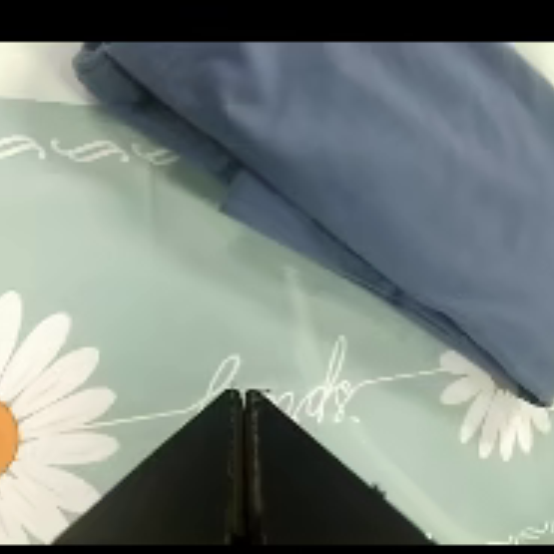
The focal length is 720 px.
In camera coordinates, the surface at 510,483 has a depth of 44.5 cm.
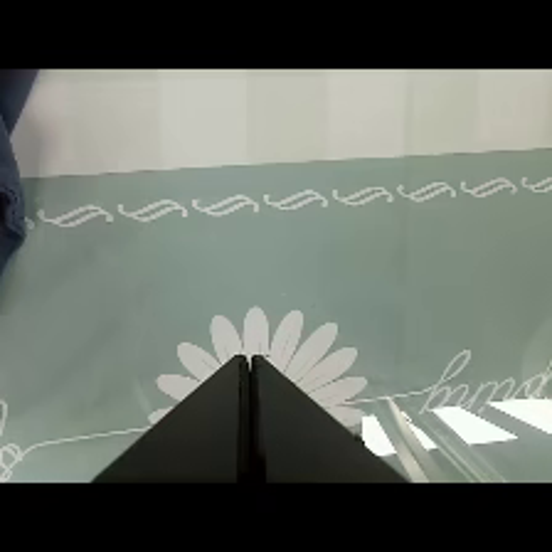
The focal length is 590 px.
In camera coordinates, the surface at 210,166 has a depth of 28.4 cm.
